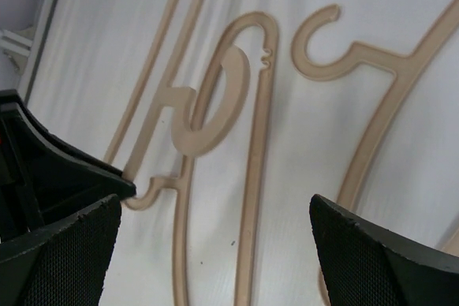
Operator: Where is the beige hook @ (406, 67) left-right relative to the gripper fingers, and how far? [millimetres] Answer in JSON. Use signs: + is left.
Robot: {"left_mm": -165}
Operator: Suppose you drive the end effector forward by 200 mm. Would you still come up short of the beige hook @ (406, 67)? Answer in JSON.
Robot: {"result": false}
